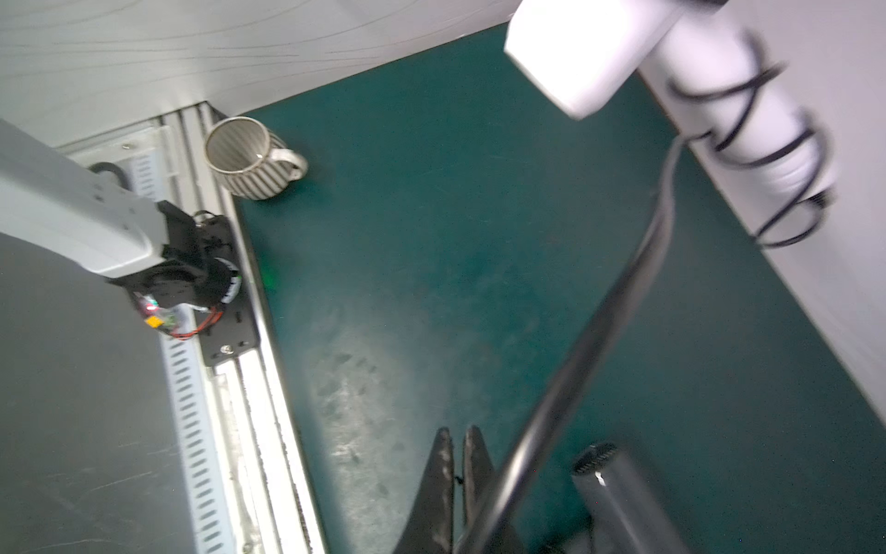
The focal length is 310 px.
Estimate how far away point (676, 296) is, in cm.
46.3
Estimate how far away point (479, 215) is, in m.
0.496
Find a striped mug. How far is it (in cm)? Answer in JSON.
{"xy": [254, 164], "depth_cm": 46.2}
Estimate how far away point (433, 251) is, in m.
0.477
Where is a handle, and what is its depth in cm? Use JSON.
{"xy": [281, 154], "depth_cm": 44.0}
